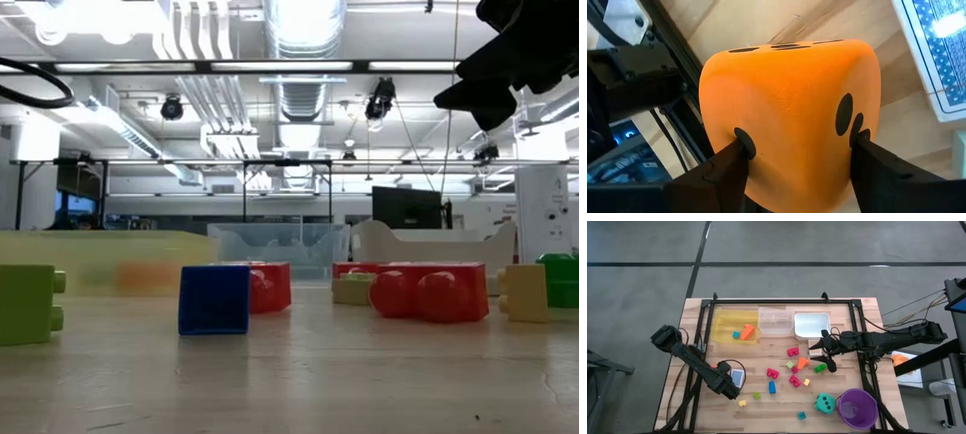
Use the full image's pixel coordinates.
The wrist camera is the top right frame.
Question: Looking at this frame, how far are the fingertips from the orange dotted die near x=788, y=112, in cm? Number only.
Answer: 4.6

